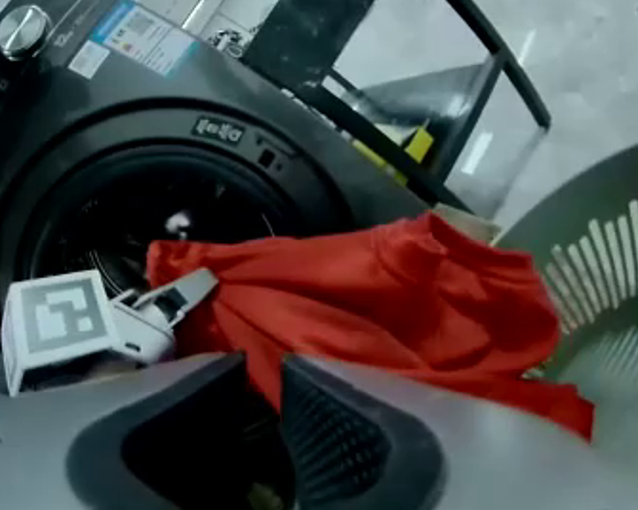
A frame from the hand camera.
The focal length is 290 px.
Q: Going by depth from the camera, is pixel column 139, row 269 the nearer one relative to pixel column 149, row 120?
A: No
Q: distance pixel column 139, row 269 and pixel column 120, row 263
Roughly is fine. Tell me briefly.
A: About 0.06 m.
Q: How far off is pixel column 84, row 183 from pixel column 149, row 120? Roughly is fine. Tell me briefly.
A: It's about 0.10 m.
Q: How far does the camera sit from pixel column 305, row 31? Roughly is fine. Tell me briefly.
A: It's about 0.42 m away.
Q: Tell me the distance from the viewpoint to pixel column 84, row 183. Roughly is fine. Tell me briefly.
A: 0.25 m from the camera.
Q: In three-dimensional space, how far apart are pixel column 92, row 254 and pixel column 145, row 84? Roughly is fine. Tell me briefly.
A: Straight line: 0.59 m.
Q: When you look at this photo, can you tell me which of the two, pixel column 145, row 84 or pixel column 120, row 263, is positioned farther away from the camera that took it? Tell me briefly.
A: It's pixel column 120, row 263.
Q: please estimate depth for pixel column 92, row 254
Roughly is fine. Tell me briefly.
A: It's about 0.61 m away.
